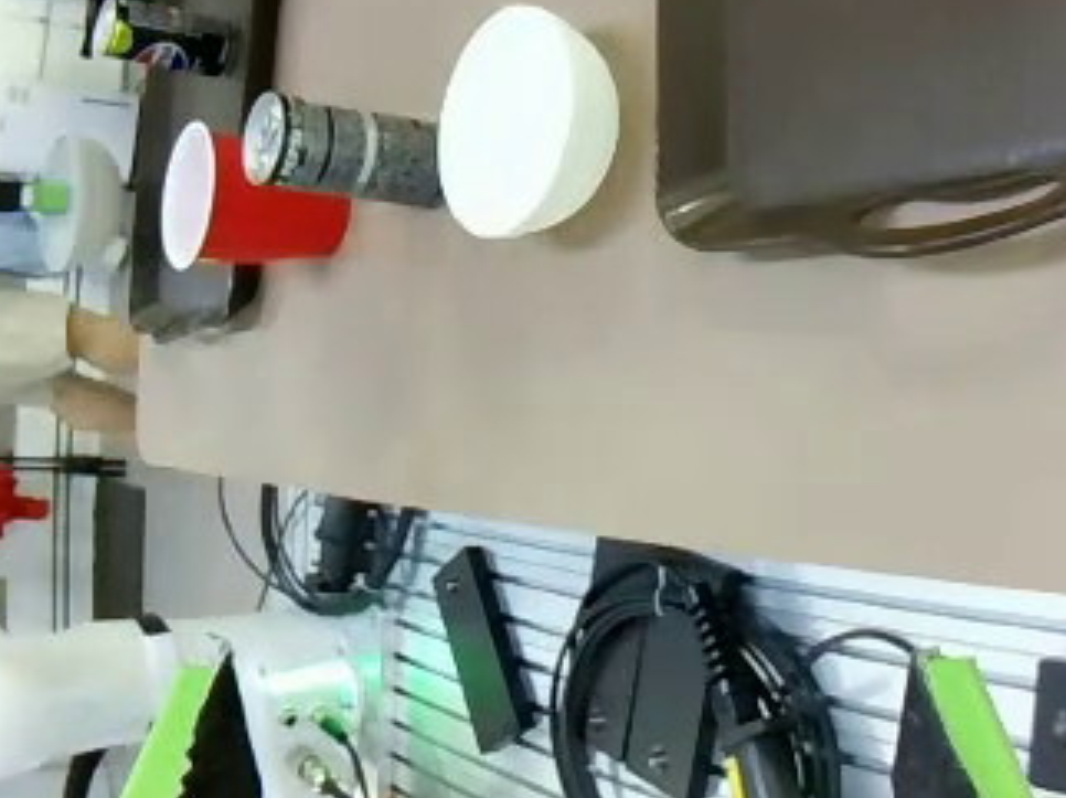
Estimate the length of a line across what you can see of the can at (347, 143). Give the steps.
Real size ≈ 4.4 cm
Edges: (341, 189), (352, 110)
Size in the image = sqrt((352 - 341)^2 + (189 - 110)^2) = 80 px
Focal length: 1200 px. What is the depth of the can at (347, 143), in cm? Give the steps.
Depth = focal length * real size / size in the image = 1200 * 4.4 / 80 = 66.0 cm
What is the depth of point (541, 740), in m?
0.838
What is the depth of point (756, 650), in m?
0.663
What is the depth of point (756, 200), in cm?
49.2
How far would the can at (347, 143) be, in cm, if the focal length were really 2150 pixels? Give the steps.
Depth = focal length * real size / size in the image = 2150 * 4.4 / 80 = 118.2 cm
